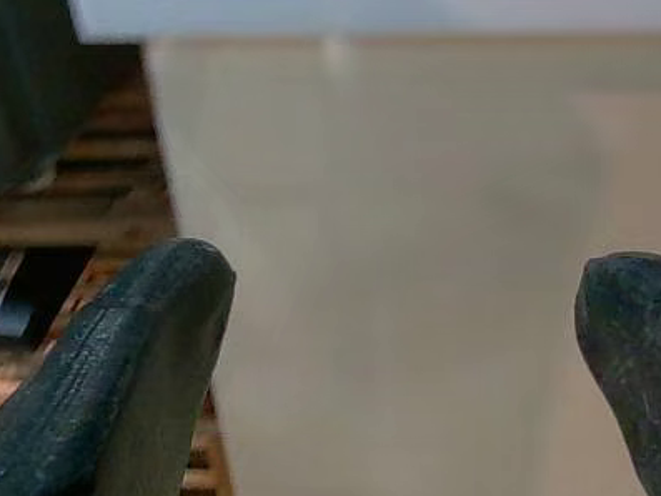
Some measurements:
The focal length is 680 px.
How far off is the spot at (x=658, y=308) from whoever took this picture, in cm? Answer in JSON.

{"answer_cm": 7.8}

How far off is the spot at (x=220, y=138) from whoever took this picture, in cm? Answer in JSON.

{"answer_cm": 32.3}

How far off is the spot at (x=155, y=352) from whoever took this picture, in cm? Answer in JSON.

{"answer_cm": 7.2}

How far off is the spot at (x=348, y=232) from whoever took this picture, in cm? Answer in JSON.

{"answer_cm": 34.6}

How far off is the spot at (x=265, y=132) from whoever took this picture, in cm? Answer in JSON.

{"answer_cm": 31.8}

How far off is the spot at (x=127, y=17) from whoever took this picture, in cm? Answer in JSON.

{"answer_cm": 28.7}

